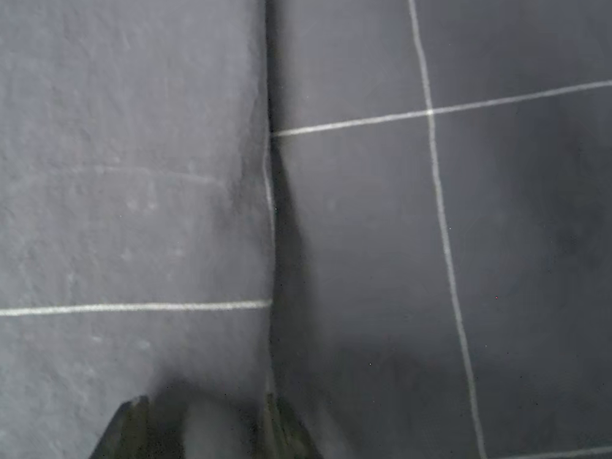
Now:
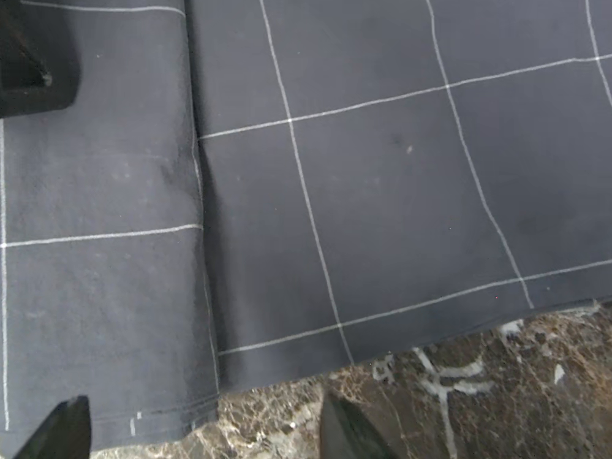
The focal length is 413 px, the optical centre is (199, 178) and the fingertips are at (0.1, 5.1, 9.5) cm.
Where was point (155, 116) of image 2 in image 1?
[205, 102]
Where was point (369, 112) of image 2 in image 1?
[578, 103]
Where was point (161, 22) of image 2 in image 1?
out of view
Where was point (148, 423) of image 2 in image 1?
out of view
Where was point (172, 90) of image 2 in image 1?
[236, 55]
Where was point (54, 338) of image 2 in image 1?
out of view
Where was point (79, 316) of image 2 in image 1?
[61, 443]
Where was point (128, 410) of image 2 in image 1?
out of view
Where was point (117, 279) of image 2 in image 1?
[126, 382]
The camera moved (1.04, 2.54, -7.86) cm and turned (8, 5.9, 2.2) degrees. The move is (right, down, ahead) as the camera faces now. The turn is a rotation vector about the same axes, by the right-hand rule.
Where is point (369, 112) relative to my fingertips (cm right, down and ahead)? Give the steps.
Same point in image 1: (578, 103)
Lens distortion: small
Corrected for the turn = (578, 103) rotated by (-8, -5.9, -2.2) degrees = (499, 153)
Parallax in x = 499 − 369 = 130 px
Pixels from centre = 499 − 199 = 300 px
Depth = (focal length × move right − pixels from centre × move ahead) ÷ parallax = (413 × 1.04 − 300 × (-7.86)) ÷ 130 = (429.52 − (-2358)) ÷ 130 = 2787.52 ÷ 130 = 21.4 cm
Right of the camera ≈ 8.9 cm
Down from the camera ≈ -3.2 cm
Offset = (right, down, depth) − fingertips = (8.9, -3.2, 21.4) − (0.1, 5.1, 9.5) = (8.8, -8.3, 11.9) cm
Is that point where the fingertips would close? no
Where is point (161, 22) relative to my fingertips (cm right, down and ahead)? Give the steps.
Same point in image 1: out of view, so can't triangulate
Depth ≈ 19.0 cm
Right of the camera ≈ -1.7 cm
Down from the camera ≈ -6.7 cm
Offset = (right, down, depth) − fingertips = (-1.7, -6.7, 19.0) − (0.1, 5.1, 9.5) = (-1.8, -11.8, 9.5) cm
Is that point where the fingertips would close? no
